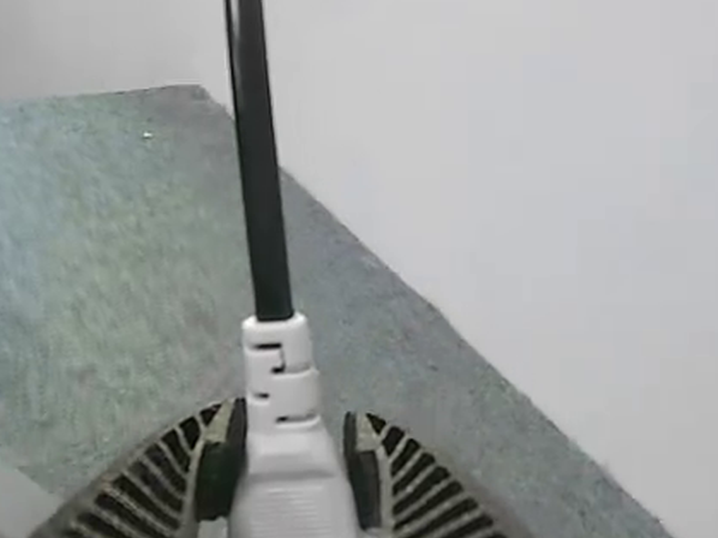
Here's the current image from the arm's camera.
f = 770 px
Q1. The white two-prong plug located at (288, 502) — depth? Roughly is fine.
A1. 12 cm

Q2. Estimate the camera's range to the surface at (698, 168). Roughly is fine.
A2. 50 cm

Q3. Find which of the surface at (52, 177) and the surface at (23, 451) lies farther from the camera.
A3. the surface at (52, 177)

Q4. I want to know how far the surface at (149, 185) is from the camera. Roughly is fine.
A4. 66 cm

Q5. Compare the depth of the surface at (715, 83) and the surface at (47, 201); which is closer to the camera?
A5. the surface at (715, 83)

Q6. What's the straight distance from the surface at (698, 168) over to the white two-prong plug located at (288, 502)? Roughly is fine.
A6. 45 cm

Q7. Tell me how far into the scene the surface at (574, 146) sits, measured from the camera. Roughly is fine.
A7. 55 cm

